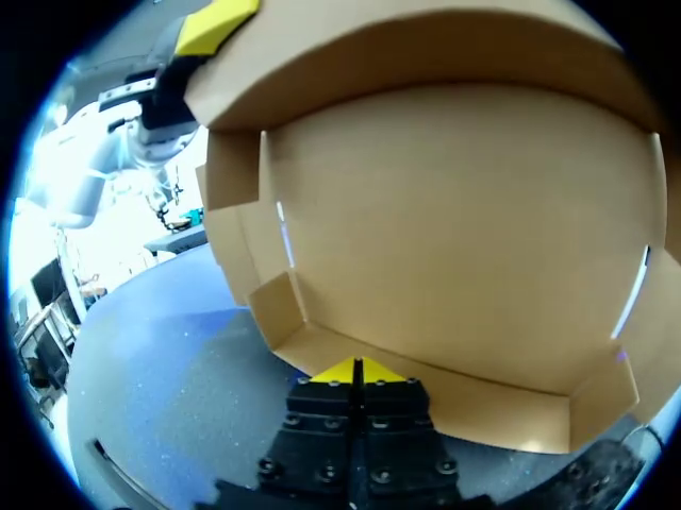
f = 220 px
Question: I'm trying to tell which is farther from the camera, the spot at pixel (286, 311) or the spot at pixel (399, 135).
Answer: the spot at pixel (286, 311)

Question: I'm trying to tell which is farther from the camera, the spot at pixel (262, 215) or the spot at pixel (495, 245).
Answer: the spot at pixel (262, 215)

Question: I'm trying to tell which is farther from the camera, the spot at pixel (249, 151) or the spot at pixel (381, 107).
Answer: the spot at pixel (249, 151)

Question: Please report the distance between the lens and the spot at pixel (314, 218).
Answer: 12 cm

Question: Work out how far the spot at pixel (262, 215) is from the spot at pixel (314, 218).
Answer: 5 cm

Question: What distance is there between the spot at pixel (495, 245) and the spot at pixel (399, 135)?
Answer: 6 cm

